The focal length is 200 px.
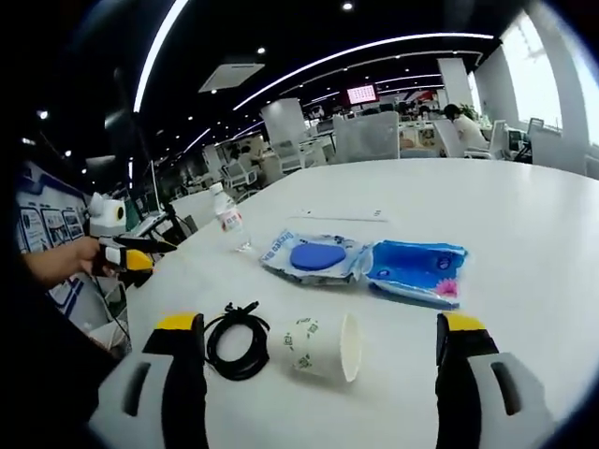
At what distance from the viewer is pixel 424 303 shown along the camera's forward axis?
229 millimetres

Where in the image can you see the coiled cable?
[238,340]

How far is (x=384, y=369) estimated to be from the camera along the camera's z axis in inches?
6.81

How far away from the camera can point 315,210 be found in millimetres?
589

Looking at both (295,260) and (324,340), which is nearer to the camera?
(324,340)

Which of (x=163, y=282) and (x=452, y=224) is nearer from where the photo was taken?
(x=452, y=224)

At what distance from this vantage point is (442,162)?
28.51 inches

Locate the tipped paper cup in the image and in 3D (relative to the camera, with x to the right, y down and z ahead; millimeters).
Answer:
[318,348], at (3, 108, 156)

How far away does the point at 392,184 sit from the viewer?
24.28 inches

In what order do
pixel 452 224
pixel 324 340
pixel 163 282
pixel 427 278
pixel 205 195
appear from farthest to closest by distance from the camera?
pixel 205 195 > pixel 163 282 > pixel 452 224 > pixel 427 278 > pixel 324 340

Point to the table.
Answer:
[523,234]

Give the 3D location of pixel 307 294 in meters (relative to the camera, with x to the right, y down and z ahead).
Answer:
(-0.012, 0.106, 0.311)

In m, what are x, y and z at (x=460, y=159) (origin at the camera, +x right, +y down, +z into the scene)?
(0.683, -0.329, 0.714)

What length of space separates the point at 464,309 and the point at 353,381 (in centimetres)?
17.2

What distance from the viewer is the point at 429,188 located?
0.524 m

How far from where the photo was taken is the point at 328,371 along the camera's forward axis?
148 millimetres

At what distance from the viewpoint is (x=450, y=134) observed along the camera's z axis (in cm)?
137.8

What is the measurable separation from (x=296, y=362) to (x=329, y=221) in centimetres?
38.1

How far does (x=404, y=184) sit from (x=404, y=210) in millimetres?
184

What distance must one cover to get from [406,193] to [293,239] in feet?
1.157
